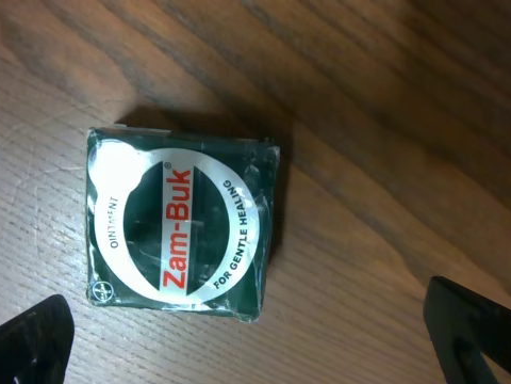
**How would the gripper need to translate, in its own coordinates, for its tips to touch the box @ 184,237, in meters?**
0.018 m left, 0.008 m up, 0.029 m forward

